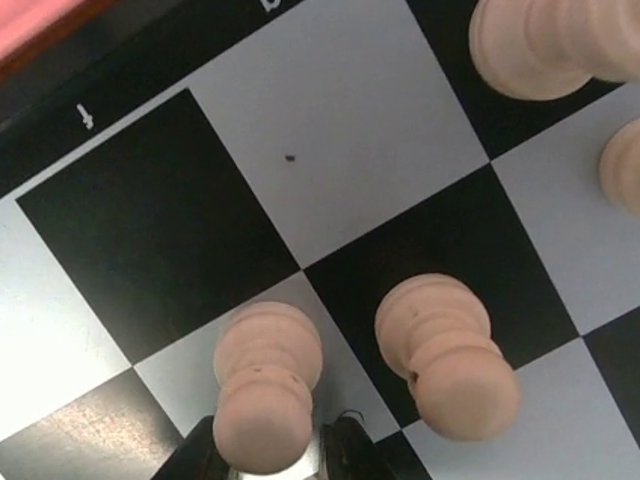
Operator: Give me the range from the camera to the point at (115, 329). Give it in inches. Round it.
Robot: Roughly 4 in from the viewpoint.
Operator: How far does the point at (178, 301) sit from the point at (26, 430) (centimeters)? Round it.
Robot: I'd say 4 cm.
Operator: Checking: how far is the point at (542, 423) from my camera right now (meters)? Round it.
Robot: The depth is 0.10 m.
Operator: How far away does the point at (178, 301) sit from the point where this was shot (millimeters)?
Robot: The depth is 90 mm.
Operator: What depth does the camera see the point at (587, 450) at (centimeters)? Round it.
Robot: That's 10 cm.
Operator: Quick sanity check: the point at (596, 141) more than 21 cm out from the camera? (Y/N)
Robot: N
